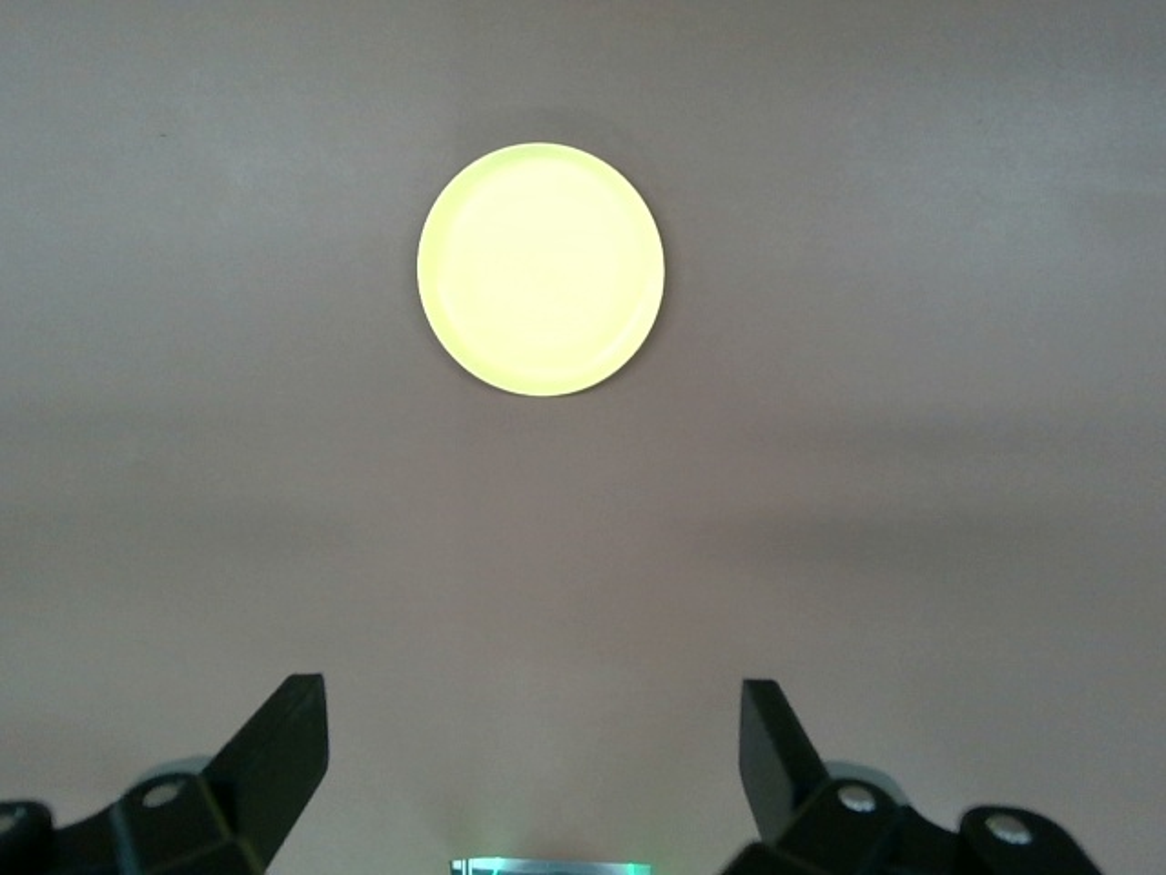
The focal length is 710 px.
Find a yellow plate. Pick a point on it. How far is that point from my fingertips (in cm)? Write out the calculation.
Where the fingertips would meet: pixel (541, 697), depth ≈ 16.4 cm
Yellow plate: pixel (540, 254), depth ≈ 53.8 cm
Ahead = object depth − fingertip depth = 53.8 − 16.4 = 37.4 cm
Right of the fingertips ≈ -2.5 cm
Down from the fingertips ≈ -20.2 cm
Distance = √(ahead² + right² + down²) = √(37.4² + (-2.5)² + (-20.2)²) = 42.6 cm
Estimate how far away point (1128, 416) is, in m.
0.563
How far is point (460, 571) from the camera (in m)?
0.608
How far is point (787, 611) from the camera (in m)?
0.611
